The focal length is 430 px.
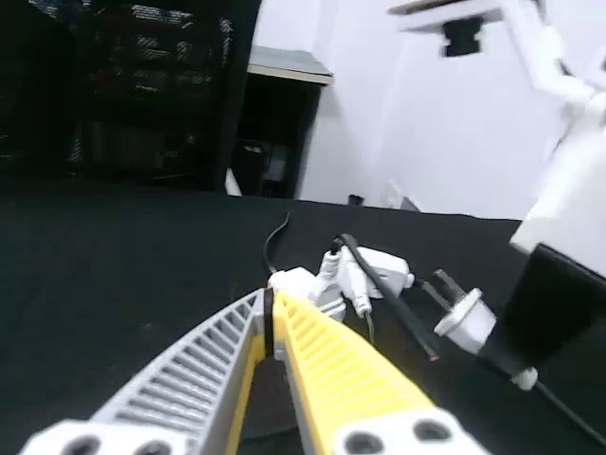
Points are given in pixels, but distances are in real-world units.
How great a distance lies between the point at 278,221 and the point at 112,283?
156 millimetres

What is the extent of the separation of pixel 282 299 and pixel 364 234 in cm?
26.7

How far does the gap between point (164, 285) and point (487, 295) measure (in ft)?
0.794

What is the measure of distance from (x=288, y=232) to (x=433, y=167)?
1270 mm

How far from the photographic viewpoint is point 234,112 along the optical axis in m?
0.573

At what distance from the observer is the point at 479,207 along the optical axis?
1.233 m

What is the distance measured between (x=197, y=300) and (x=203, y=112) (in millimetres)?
355

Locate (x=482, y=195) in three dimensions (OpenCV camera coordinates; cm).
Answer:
(53.9, -7.8, 122.1)

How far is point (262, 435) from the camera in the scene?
0.654ft

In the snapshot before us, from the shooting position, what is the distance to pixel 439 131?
1.485m

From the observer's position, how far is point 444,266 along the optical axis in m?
0.363

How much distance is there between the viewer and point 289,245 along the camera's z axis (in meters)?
0.350

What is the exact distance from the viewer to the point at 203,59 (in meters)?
0.529

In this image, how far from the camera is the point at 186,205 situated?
1.258ft

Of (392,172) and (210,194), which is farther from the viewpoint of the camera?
(392,172)

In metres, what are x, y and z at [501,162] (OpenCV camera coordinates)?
(0.556, -0.162, 1.147)

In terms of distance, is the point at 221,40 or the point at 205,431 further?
the point at 221,40

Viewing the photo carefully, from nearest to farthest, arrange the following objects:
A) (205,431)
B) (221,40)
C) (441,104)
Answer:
(205,431), (221,40), (441,104)

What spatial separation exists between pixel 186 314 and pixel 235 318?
0.154 m

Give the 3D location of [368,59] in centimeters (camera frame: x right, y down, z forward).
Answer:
(32.2, -69.3, 181.8)

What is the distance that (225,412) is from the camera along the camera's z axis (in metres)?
0.093

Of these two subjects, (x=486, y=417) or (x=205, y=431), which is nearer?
(x=205, y=431)

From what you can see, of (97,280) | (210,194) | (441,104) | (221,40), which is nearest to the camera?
(97,280)
